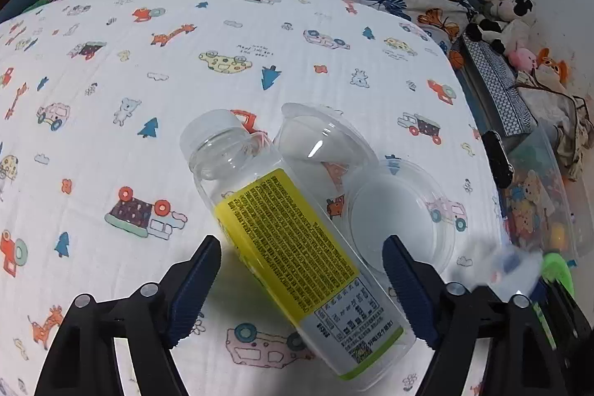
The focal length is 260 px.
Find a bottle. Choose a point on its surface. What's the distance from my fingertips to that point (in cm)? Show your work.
Where the fingertips would meet: pixel (299, 238), depth ≈ 13.1 cm
Bottle: pixel (280, 231), depth ≈ 10.4 cm
Forward = object depth − fingertip depth = 10.4 − 13.1 = -2.7 cm
Right of the fingertips ≈ -0.8 cm
Down from the fingertips ≈ -1.0 cm
Straight-line distance = √(forward² + right² + down²) = √((-2.7)² + (-0.8)² + (-1.0)²) = 3.0 cm
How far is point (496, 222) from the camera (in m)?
0.203
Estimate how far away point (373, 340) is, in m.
0.090
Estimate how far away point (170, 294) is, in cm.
7.1
